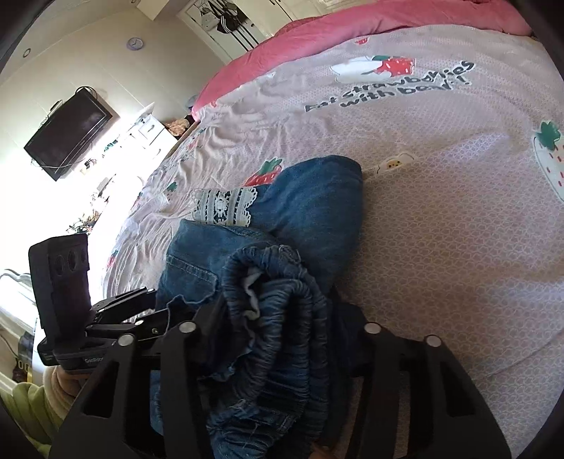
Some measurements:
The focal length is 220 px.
Does the gap between the lens and the gathered elastic waistband at (282, 304) exceed 20 cm? Answer yes or no.
No.
If you measured straight from the gathered elastic waistband at (282, 304) to the pants at (310, 204) with a ruler, what would you get, in cm?
~6.1 cm.
the pants at (310, 204) vs the spot at pixel (228, 388), which is further away
The pants at (310, 204).
Find the distance between the spot at pixel (143, 147) and the camera. Use cm.
~136.5 cm.
Please estimate how far the spot at pixel (290, 389) lies from the spot at pixel (244, 267). Use cm.
~6.3 cm.
Estimate depth: the spot at pixel (318, 390). Use cm.
~7.9 cm.
